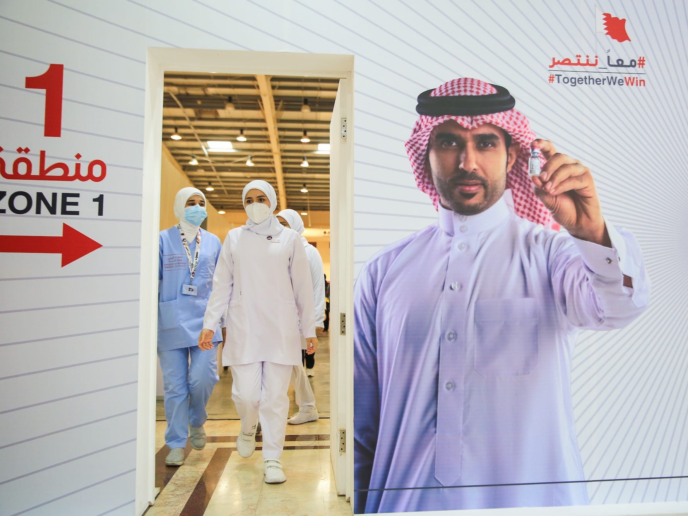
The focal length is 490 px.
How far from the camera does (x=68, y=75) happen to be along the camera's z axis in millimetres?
2273

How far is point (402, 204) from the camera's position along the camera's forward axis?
2.40 m

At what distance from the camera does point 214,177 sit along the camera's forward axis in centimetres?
1447

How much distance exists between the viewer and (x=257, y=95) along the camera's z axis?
825cm

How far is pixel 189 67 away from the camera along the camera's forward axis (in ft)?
8.08

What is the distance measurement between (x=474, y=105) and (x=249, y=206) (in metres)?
1.39

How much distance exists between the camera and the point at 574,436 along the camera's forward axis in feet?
8.03

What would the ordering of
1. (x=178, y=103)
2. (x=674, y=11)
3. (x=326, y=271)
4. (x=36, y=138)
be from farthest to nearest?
(x=326, y=271) → (x=178, y=103) → (x=674, y=11) → (x=36, y=138)

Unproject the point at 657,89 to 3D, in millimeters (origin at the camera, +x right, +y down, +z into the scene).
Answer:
(1672, -898, 2637)

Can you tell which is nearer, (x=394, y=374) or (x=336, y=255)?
(x=394, y=374)

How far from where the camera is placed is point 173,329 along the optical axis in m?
3.09

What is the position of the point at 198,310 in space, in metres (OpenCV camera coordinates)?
(-0.94, 0.34, 3.20)

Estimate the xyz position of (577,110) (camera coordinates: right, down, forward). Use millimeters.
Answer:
(1204, -759, 2551)

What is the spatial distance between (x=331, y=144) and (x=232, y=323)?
4.11 feet

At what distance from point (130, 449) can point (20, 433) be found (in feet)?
1.57

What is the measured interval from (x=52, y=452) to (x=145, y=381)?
48 cm

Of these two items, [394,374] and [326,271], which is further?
[326,271]

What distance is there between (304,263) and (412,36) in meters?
1.36

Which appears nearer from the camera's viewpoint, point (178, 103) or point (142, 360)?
point (142, 360)

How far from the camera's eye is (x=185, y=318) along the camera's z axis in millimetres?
3135

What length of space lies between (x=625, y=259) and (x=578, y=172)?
1.62 ft

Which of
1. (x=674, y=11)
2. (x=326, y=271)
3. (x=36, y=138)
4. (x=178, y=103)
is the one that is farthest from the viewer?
(x=326, y=271)

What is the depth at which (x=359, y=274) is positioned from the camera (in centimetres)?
236
